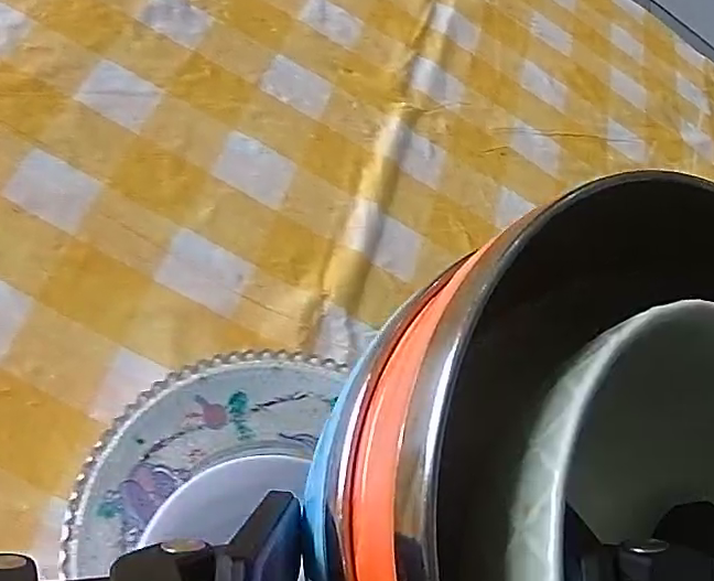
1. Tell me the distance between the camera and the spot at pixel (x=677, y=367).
About 15.3 cm.
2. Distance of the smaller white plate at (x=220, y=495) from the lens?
About 22.8 cm.
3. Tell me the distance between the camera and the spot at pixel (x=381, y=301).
About 30.9 cm.
